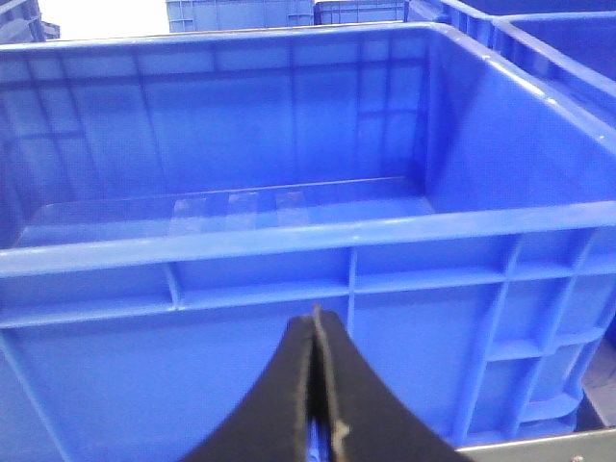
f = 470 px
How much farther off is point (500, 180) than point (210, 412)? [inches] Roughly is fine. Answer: 4
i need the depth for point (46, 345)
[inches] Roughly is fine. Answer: 8
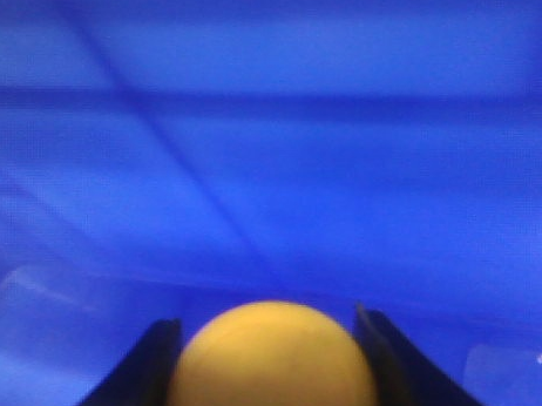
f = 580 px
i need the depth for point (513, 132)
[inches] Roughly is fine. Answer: 4
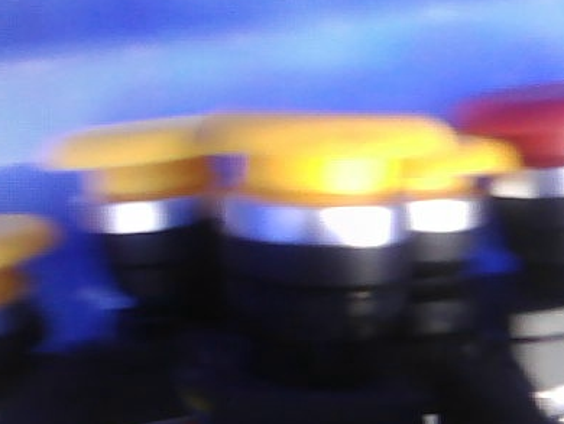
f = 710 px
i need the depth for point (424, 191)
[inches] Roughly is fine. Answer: 5
